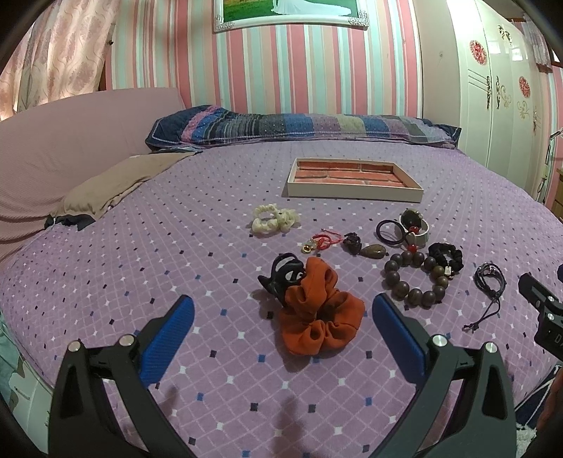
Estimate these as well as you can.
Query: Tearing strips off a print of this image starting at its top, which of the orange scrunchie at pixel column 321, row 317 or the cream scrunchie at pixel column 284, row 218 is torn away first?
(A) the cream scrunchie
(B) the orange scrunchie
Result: A
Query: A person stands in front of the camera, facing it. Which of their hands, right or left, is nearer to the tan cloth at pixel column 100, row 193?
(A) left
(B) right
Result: B
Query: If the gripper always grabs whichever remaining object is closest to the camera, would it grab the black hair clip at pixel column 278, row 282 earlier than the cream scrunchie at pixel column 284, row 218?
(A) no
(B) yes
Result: B
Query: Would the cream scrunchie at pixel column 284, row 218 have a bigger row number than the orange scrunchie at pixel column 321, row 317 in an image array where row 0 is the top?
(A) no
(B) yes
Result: A
